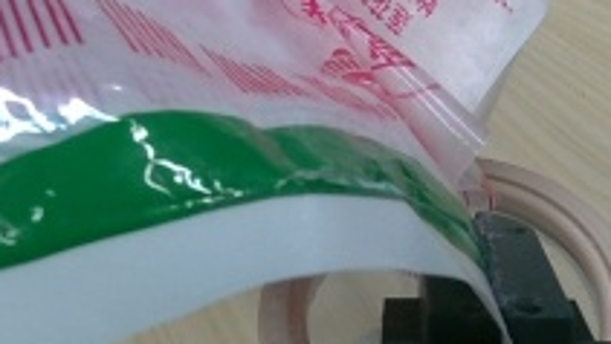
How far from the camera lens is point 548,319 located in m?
0.08

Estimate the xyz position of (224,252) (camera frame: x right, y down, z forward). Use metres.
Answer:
(-0.008, 0.008, 0.064)

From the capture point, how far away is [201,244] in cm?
6.3

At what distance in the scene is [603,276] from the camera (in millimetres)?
105

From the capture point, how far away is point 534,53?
12.37 inches

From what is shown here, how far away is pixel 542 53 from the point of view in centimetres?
31.3

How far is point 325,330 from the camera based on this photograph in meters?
0.23

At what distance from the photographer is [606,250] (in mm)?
108

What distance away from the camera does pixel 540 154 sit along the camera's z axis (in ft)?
0.88

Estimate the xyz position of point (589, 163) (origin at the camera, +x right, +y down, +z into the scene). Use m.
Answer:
(0.123, -0.004, 0.259)

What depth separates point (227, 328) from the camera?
0.23 meters
